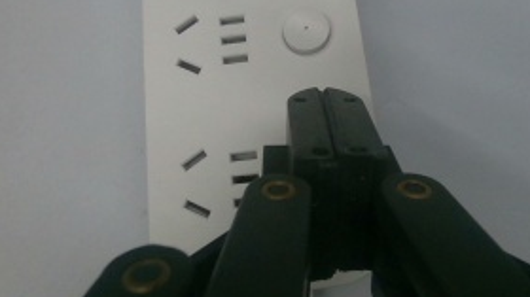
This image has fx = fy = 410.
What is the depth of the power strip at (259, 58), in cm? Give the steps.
True size ≈ 6.6 cm
Endpoints: (144, 62), (362, 56)
Apparent size = √((362 − 144)² + (62 − 56)²) = 218 px
Depth = focal length × true size / apparent size = 410 × 6.6 / 218 = 12.4 cm
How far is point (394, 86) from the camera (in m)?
0.15
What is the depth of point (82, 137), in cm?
15.2
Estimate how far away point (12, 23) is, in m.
0.16
